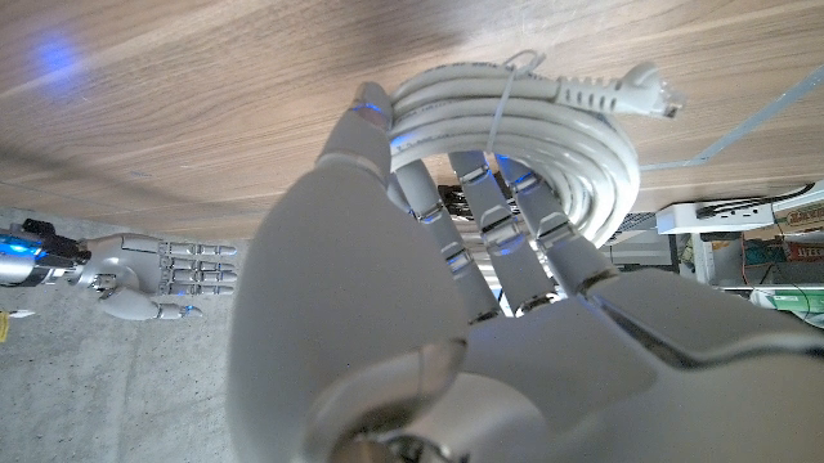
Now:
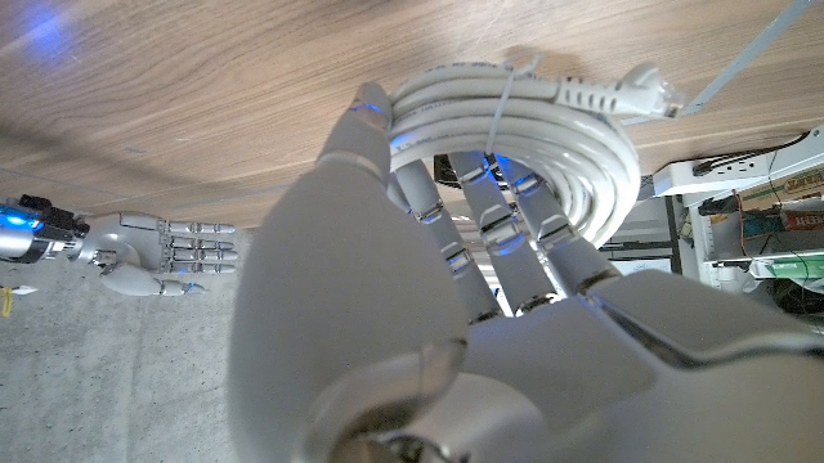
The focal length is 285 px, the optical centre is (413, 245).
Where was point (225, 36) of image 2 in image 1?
[235, 87]
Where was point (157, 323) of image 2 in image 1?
[154, 332]
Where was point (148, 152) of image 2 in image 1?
[153, 175]
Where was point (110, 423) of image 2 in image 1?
[100, 434]
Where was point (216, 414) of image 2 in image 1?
[208, 425]
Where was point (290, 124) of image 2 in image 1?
[296, 158]
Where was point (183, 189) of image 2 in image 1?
[186, 206]
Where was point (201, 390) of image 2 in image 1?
[194, 400]
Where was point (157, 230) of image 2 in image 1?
[158, 253]
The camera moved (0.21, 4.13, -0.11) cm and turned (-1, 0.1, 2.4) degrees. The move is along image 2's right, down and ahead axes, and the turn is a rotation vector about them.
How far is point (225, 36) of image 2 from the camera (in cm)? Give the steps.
In image 1: (235, 87)
Lens distortion: small, but non-square pixels can throw off triangulation
Depth ≈ 24.2 cm
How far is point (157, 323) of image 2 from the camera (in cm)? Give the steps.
In image 1: (154, 332)
Lens distortion: small
With the camera's turn undone = (154, 332) rotated by (1, -0.1, -2.4) degrees = (158, 337)
Parallax in y = 337 - 323 = 14 px
Pixels from centre = 337 - 245 = 92 px
Depth = (focal length × move down - pixels from centre × move ahead) / parallax = (285 × 4.13 - 92 × (-0.11)) / 14 = (1177.05 - (-10.12)) / 14 = 1187.17 / 14 = 84.8 cm
